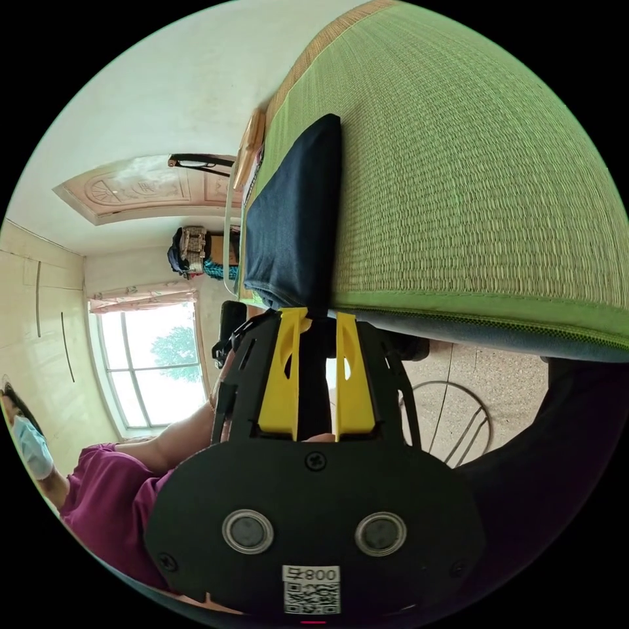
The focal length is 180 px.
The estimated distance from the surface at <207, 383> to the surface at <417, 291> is 426.6 cm.
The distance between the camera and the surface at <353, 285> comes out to 22.9 cm.
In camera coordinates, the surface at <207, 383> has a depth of 338.1 cm.
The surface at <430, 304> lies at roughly 14.4 cm from the camera.
